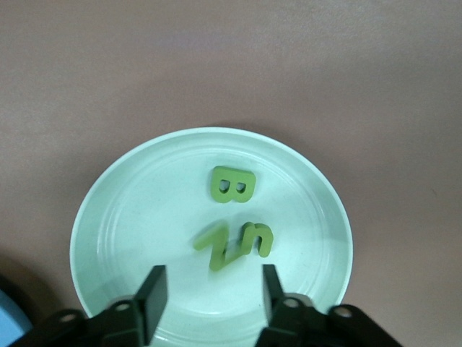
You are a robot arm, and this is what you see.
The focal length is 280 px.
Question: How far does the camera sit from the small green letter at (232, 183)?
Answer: 20 centimeters

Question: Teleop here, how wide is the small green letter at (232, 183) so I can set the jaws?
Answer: 3 centimeters

